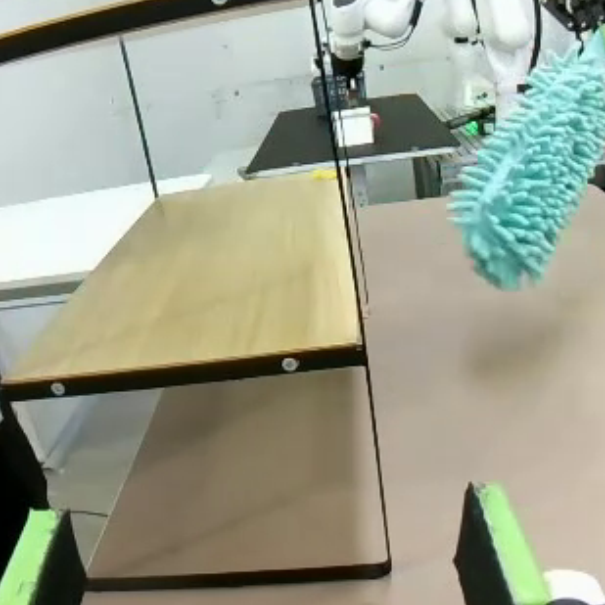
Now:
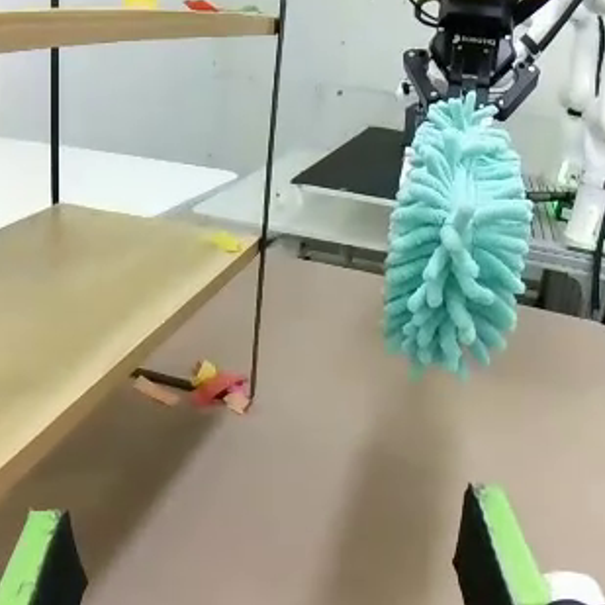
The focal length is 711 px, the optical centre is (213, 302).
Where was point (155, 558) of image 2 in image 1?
[390, 418]
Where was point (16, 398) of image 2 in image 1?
[314, 277]
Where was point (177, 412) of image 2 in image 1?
hidden
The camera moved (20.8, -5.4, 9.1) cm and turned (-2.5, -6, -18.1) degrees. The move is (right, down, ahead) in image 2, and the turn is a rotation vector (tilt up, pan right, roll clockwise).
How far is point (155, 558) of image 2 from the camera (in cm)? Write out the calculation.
Same point in image 1: (390, 418)
Lens distortion: too large to triangulate
Estimated depth ~ 45.9 cm
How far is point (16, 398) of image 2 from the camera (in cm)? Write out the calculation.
Same point in image 1: (314, 277)
Lens distortion: small
Corrected for the turn = (314, 277) rotated by (2.5, 6, 18.1) degrees = (398, 291)
Disparity in x = 398 - 16 = 382 px
Pixels from centre = 398 - 213 = 185 px
Depth = (focal length * move right - pixels from centre * move ahead) / disparity = (711 * 20.8 - 185 * 9.1) / 382 = (14788.8 - 1683.5) / 382 = 13105.3 / 382 = 34.3 cm
